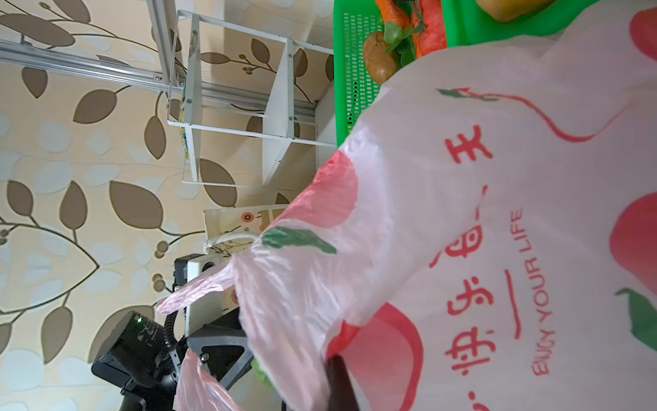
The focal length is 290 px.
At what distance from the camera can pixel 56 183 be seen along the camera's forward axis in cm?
69.2

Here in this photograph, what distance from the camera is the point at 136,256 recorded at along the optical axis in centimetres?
72.3

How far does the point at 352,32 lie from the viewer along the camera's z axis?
511mm

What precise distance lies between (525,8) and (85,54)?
0.940 meters

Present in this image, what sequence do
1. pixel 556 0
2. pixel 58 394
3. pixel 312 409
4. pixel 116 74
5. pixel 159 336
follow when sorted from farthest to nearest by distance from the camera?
pixel 116 74, pixel 58 394, pixel 159 336, pixel 556 0, pixel 312 409

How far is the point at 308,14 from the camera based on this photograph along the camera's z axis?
623mm

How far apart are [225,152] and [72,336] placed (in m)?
0.549

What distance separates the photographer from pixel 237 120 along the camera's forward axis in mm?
885

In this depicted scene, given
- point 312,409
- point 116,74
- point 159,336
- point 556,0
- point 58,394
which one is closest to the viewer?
point 312,409

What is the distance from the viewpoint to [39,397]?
0.615m

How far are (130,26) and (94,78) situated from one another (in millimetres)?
221

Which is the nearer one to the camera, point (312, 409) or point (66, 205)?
point (312, 409)

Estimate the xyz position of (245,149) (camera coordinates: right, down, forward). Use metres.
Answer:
(-0.250, -0.160, 0.877)

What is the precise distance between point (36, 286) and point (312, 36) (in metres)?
0.822

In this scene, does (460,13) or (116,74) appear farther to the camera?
(116,74)

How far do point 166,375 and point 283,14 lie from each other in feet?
2.126

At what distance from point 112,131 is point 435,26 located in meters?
0.815

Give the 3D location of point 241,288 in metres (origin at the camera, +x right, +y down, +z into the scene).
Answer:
(-0.028, 0.025, 0.092)

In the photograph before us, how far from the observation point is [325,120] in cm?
82.4

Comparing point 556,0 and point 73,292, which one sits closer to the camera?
point 556,0

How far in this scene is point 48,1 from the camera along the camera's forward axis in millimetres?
582

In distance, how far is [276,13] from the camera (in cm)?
61.7

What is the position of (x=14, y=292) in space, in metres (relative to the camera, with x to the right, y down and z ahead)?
(-0.688, 0.178, 0.628)
